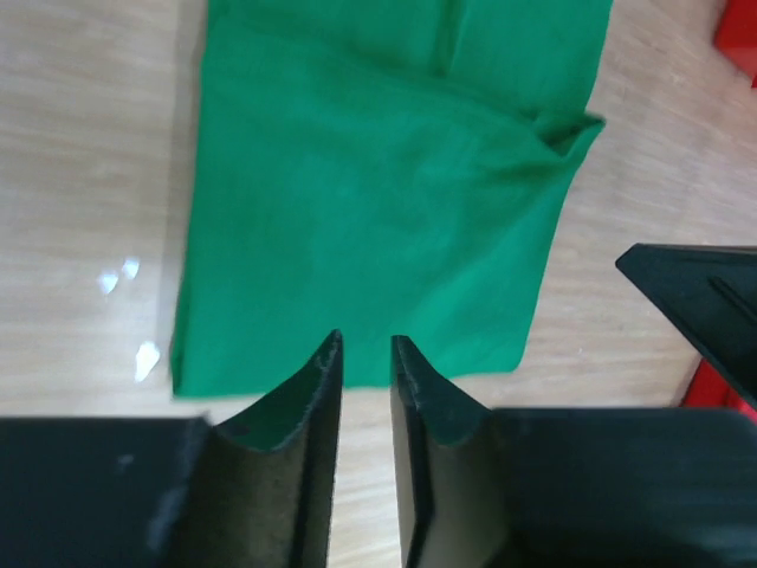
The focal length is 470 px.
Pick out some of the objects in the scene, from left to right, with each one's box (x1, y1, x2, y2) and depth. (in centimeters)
1. green cloth: [172, 0, 610, 396]; 22.8 cm
2. black plastic part: [616, 244, 757, 406]; 19.6 cm

